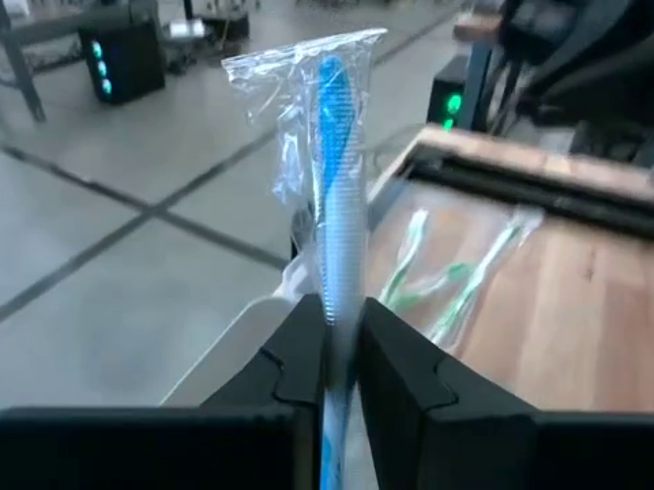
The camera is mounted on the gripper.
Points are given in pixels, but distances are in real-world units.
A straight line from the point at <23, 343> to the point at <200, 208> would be 3.1 ft long.
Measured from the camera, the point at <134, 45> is 9.9 ft away.
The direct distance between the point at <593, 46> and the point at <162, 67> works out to 11.8 ft.
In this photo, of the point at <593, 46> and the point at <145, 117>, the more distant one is the point at <145, 117>.
